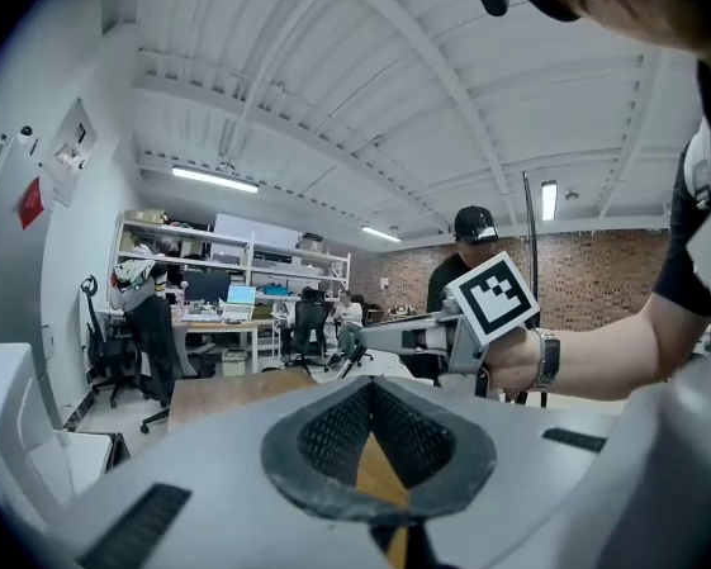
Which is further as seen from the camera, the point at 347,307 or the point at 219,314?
the point at 347,307

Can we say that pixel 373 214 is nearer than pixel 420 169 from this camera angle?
No

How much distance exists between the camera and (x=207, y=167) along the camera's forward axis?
2.324 m

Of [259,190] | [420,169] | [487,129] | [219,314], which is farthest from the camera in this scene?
[259,190]

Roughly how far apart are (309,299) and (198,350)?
53.36 inches

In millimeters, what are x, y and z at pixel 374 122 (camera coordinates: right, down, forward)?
(174, -1718, 1664)

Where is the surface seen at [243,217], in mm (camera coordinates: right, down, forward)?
(-2162, -1295, 3346)

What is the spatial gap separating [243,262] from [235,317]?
1.062 metres

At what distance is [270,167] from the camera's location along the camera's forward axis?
2529 millimetres

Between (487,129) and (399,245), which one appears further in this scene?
(399,245)

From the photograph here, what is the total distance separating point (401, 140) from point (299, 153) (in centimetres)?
131.3

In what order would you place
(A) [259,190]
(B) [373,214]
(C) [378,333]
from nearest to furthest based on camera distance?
(C) [378,333]
(A) [259,190]
(B) [373,214]

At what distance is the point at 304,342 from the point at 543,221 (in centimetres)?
475.9

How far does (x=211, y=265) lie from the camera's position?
2.380 metres

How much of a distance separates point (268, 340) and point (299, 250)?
1.733 meters

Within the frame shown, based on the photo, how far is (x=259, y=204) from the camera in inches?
130.18

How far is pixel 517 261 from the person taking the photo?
3044 millimetres

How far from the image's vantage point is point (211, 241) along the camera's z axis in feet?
8.738

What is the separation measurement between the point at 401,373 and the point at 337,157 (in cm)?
311.9

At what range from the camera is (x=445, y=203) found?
10.557 feet

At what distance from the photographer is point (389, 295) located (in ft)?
17.644

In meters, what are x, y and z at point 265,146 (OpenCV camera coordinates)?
(-1.176, -1.769, 2.049)

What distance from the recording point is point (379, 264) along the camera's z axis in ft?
18.815
